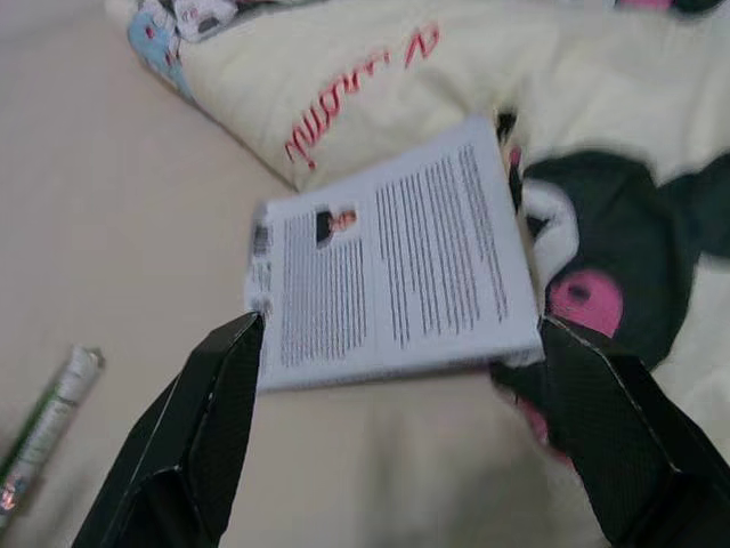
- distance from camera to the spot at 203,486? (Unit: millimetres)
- ~70 mm
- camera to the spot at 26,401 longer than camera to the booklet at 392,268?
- yep
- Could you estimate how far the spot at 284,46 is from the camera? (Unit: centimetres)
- ~38.1 cm
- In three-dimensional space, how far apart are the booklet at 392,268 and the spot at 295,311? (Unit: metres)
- ~0.076 m
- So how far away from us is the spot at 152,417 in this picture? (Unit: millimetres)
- ~72 mm
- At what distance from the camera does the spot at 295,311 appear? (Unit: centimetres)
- ~32.1 cm
